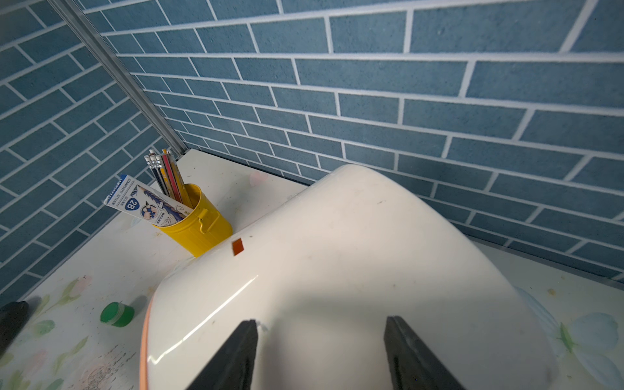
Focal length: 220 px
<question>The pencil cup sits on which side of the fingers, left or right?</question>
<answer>Left, I think.</answer>
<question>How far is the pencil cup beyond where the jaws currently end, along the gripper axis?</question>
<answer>10.4 inches from the fingertips.</answer>
